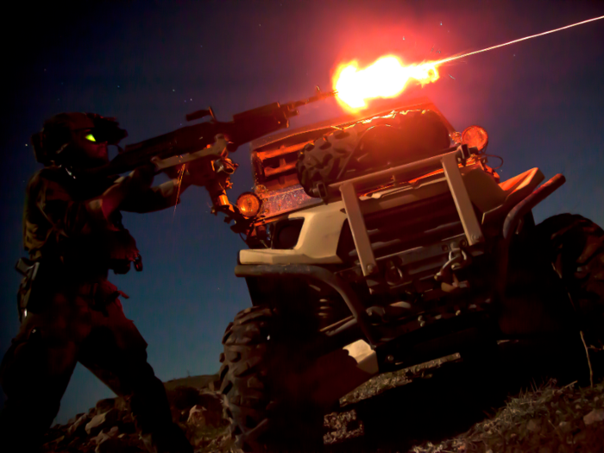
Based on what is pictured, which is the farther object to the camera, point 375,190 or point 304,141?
point 304,141

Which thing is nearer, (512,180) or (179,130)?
(512,180)

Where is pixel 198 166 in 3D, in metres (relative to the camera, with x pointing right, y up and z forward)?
(-0.98, 0.57, 3.56)

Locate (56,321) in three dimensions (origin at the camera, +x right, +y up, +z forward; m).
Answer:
(-1.91, -0.74, 2.95)

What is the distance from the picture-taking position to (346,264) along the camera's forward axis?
252 cm

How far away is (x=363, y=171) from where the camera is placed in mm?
2660

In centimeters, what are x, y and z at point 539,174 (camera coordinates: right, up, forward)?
(158, 34, 252)

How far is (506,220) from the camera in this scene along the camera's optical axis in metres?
2.29

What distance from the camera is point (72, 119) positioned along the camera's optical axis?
143 inches

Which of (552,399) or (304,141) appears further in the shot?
(304,141)

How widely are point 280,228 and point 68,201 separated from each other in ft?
6.19

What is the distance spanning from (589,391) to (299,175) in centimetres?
239

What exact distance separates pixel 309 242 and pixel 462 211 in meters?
1.00

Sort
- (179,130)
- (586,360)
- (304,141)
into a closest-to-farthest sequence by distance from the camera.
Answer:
(586,360) < (179,130) < (304,141)

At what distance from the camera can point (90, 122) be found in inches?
146

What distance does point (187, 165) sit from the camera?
11.7 ft

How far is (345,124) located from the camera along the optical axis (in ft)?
15.6

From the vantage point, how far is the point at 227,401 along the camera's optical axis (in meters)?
2.56

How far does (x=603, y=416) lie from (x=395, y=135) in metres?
1.95

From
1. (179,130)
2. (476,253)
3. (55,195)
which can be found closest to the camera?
(476,253)

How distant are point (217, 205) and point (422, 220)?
2.05m

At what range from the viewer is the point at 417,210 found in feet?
8.23

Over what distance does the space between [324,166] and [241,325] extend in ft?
4.18
